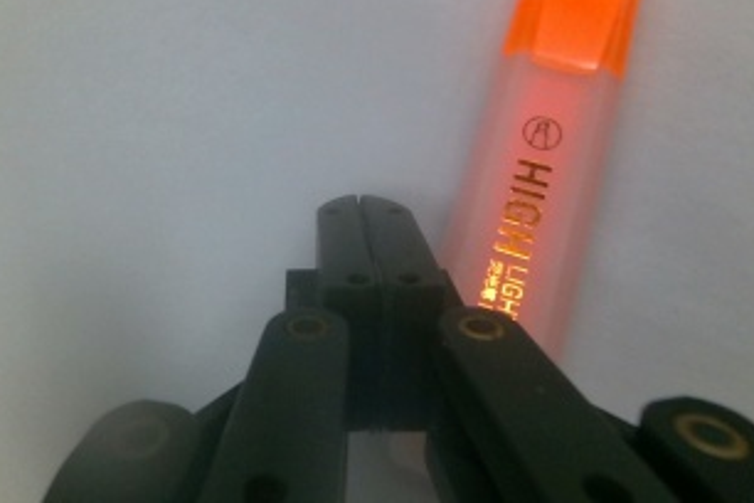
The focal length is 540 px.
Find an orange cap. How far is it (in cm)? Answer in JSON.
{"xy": [575, 11], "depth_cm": 11.0}
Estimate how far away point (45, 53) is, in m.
0.147
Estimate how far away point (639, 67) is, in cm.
11.8
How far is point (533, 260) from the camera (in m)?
0.105
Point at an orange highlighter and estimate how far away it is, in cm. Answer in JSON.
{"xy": [518, 233], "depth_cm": 10.6}
